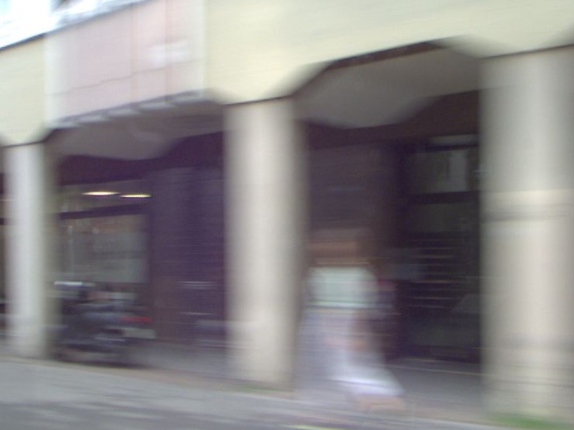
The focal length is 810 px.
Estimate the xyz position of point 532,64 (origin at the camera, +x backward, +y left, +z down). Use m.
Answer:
(-7.36, -2.11, -1.25)

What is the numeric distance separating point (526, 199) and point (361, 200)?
4110mm

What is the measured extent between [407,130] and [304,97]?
208cm

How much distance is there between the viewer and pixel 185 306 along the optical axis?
13311 millimetres

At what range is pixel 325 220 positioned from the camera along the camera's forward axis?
37.9ft

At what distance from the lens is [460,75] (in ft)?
30.7

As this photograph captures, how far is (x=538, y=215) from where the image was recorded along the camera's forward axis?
724cm

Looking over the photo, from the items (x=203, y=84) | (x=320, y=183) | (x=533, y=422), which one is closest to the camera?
(x=533, y=422)

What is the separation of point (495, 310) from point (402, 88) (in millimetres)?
5194

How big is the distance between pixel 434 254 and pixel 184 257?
13.7ft

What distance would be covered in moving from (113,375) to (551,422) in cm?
551

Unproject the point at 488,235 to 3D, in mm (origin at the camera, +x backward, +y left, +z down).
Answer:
(-13627, -3276, 339)

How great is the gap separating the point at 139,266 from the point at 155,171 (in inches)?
63.2

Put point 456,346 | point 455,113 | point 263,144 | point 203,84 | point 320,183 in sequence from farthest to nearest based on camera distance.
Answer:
1. point 456,346
2. point 320,183
3. point 455,113
4. point 203,84
5. point 263,144

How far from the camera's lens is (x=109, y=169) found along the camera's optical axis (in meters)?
14.7

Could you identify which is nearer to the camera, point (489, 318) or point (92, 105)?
point (92, 105)

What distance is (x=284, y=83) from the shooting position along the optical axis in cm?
902

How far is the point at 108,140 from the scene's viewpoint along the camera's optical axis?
41.6 feet

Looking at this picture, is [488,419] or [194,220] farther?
[194,220]

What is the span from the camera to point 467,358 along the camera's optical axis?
1106 centimetres

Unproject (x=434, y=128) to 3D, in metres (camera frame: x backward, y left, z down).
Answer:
(-10.64, -1.85, -1.05)

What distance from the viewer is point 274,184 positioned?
9091mm

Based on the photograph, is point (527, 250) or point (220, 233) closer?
point (527, 250)
